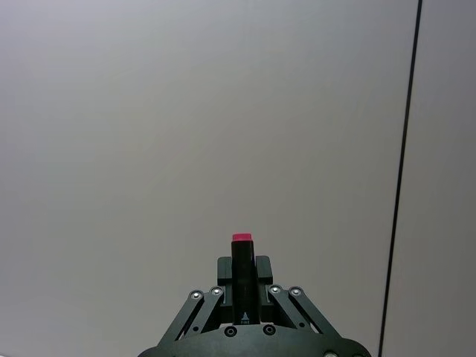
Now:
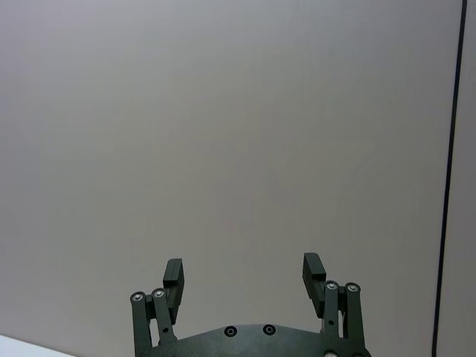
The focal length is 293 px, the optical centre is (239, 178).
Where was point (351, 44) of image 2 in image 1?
[309, 85]
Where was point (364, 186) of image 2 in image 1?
[319, 217]
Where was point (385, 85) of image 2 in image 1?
[340, 125]
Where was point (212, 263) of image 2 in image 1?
[181, 285]
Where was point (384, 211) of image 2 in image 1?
[336, 241]
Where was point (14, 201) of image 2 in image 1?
out of view
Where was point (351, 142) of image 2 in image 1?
[308, 177]
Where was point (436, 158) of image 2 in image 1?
[383, 195]
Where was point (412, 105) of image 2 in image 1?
[363, 145]
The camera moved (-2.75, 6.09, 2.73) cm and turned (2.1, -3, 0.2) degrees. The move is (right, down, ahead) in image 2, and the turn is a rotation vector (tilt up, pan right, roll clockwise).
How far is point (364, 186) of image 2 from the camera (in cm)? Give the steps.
In image 1: (319, 217)
Lens distortion: small
Corrected for the turn = (319, 217) rotated by (-2.1, 3, -0.2) degrees = (336, 228)
Shift in y = 228 - 186 = 42 px
Pixels from centre = 228 - 178 = 50 px
Depth = (focal length × move down - pixels from centre × move ahead) / shift = (293 × 6.09 - 50 × 2.73) / 42 = (1784.37 - 136.5) / 42 = 1647.87 / 42 = 39.2 cm
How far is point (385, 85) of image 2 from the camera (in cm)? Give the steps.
In image 1: (340, 125)
Lens distortion: small
Corrected for the turn = (340, 125) rotated by (-2.1, 3, -0.2) degrees = (357, 135)
Shift in y = 135 - 85 = 50 px
Pixels from centre = 135 - 178 = -43 px
Depth = (focal length × move down - pixels from centre × move ahead) / shift = (293 × 6.09 - (-43) × 2.73) / 50 = (1784.37 - (-117.39)) / 50 = 1901.76 / 50 = 38.0 cm
